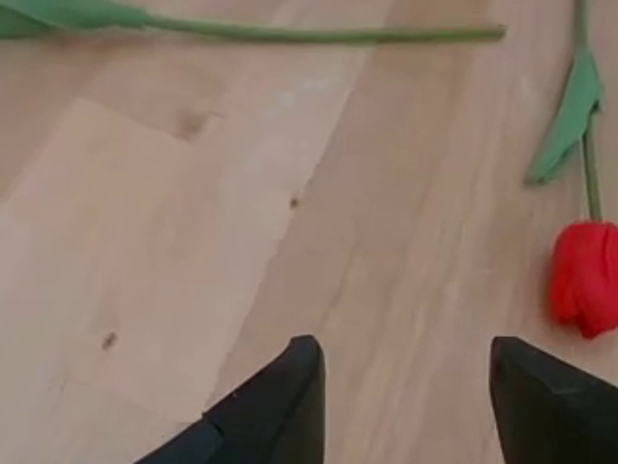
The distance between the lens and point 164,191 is 23.7 centimetres.
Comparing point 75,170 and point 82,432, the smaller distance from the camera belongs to point 82,432.
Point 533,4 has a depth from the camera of 33.2 centimetres.
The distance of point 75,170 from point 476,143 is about 16.9 centimetres.
